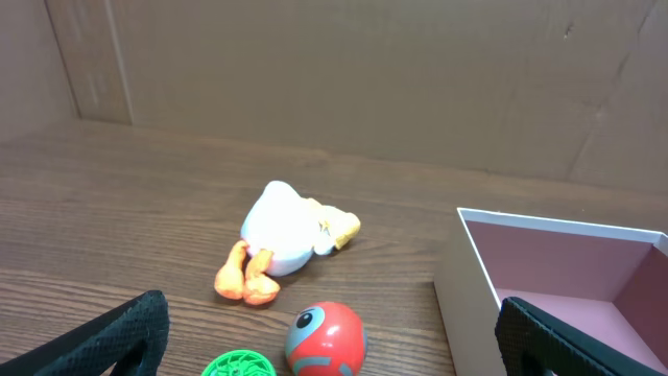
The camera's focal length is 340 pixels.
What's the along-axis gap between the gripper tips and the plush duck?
about 7.8 in
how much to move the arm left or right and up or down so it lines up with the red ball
left 0.2 in, down 4.5 in
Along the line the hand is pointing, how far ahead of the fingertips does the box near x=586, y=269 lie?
about 6.9 in
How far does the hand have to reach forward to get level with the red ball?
about 3.2 in
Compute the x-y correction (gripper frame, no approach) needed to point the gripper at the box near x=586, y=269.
right 9.1 in, down 5.2 in
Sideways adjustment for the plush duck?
left 1.5 in
